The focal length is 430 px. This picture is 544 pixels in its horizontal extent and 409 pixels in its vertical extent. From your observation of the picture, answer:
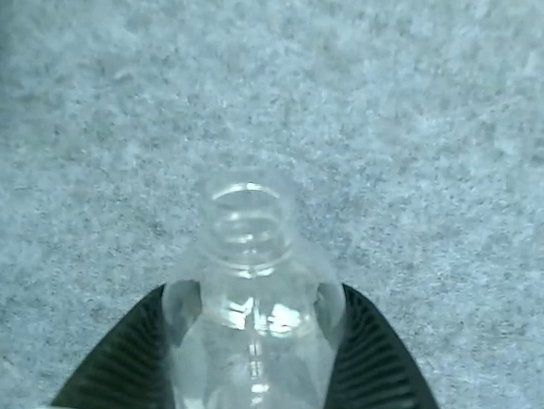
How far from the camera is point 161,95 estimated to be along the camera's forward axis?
14.8 cm

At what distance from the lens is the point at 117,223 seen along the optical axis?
6.72 inches

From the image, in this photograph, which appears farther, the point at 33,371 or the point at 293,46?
the point at 33,371

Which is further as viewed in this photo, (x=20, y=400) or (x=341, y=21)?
(x=20, y=400)

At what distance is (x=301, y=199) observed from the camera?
16.0 centimetres

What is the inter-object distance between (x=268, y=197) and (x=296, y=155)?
0.018 metres

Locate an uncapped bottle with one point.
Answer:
(248, 256)

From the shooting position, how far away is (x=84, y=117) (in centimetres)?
15.3

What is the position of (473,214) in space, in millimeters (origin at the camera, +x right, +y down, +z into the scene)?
(74, 4, 159)

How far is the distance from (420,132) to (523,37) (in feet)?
0.134

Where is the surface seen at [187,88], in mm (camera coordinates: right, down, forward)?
(-29, -39, 146)

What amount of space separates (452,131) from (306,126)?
49mm

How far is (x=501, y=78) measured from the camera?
13.9cm

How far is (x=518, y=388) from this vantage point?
0.195m

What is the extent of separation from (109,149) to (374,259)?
11.0 cm

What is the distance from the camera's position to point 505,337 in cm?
18.3

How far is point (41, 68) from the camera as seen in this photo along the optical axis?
14.7 cm

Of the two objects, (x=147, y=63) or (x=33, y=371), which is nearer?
(x=147, y=63)
